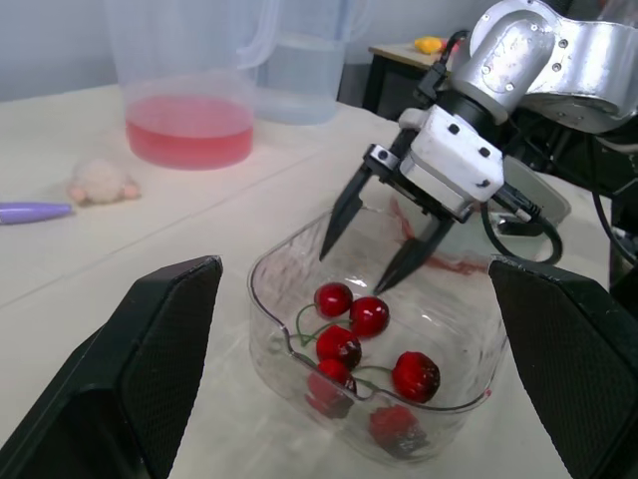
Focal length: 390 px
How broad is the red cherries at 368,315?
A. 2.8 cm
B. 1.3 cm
A. 2.8 cm
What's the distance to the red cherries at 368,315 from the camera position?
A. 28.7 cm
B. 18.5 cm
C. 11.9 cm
A. 28.7 cm
